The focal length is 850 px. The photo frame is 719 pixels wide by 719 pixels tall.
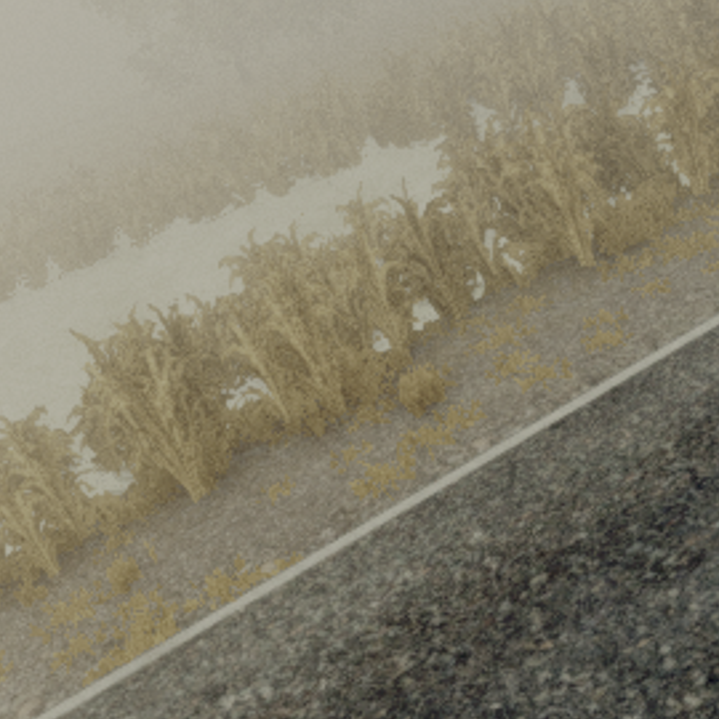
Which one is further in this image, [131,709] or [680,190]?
[680,190]

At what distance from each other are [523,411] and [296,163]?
1409 centimetres

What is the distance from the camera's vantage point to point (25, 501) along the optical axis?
8.89 m

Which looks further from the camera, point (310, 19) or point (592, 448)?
point (310, 19)

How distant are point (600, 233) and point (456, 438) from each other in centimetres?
410

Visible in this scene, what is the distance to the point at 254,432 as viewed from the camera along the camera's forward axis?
9.93m

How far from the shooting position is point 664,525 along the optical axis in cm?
635

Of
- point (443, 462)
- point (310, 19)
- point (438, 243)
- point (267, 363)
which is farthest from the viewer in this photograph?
point (310, 19)

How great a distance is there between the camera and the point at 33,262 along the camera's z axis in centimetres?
2141

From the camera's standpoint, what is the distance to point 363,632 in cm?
654

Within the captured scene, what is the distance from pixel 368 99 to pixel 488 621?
17.7 m

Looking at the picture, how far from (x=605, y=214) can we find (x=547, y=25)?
10.3 metres

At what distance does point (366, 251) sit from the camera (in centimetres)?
998

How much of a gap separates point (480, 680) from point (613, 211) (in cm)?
686

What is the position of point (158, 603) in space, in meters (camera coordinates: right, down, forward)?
(-1.86, 2.20, 7.93)

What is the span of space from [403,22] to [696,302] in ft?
103

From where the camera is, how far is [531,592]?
20.5 ft

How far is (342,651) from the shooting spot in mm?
6447

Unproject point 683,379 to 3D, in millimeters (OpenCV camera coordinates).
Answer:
(2901, 146, 7868)

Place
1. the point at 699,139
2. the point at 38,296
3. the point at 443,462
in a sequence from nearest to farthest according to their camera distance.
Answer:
the point at 443,462 < the point at 699,139 < the point at 38,296

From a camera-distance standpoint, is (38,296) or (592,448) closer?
(592,448)

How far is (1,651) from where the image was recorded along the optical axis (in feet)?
27.0

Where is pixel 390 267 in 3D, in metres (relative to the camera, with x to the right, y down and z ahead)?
(0.36, -1.18, 10.56)
